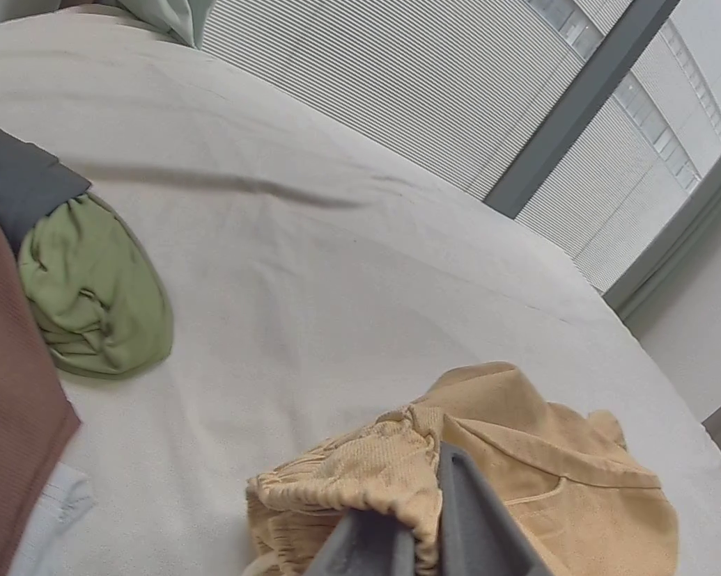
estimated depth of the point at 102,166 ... 32.5cm.
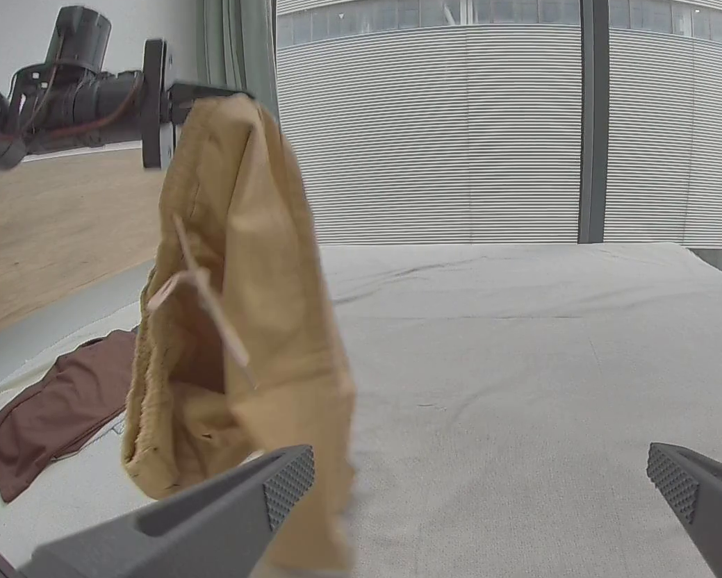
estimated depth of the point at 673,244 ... 106.9cm.
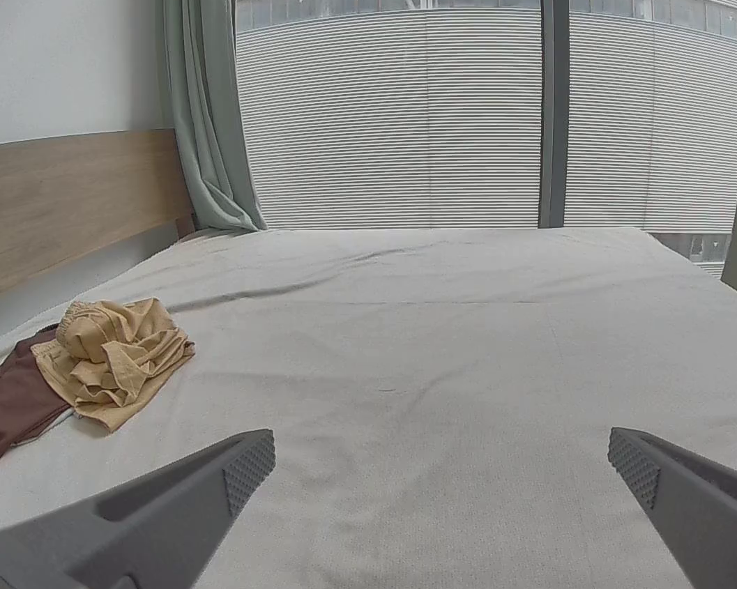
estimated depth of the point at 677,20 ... 86.9cm.
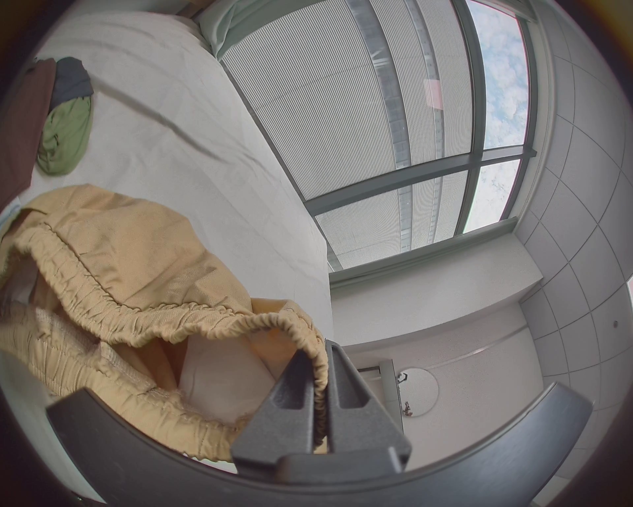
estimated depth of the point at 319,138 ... 102.7cm.
